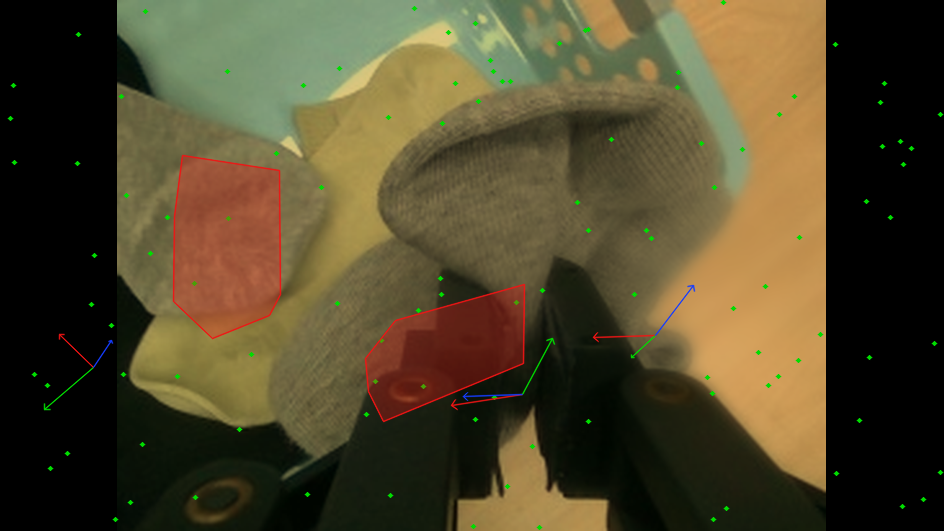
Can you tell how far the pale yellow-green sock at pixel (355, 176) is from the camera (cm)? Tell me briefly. Approximately 23.3 centimeters.
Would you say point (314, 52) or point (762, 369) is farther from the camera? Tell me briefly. Looks like point (762, 369).
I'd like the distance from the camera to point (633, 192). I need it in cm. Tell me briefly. Approximately 11.4 centimeters.
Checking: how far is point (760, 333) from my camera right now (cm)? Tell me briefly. Roughly 29.8 centimeters.
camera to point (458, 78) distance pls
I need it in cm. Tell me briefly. Looks like 24.4 centimeters.
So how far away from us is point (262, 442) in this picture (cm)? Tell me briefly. Approximately 22.2 centimeters.
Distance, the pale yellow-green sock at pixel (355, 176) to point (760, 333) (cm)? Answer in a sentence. That's roughly 22.3 centimeters.
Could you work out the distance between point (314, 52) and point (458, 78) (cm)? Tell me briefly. Somewhere around 6.2 centimeters.
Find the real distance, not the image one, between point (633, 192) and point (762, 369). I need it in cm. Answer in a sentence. The distance is about 23.3 centimeters.
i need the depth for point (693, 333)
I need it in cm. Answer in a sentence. It's about 28.8 centimeters away.
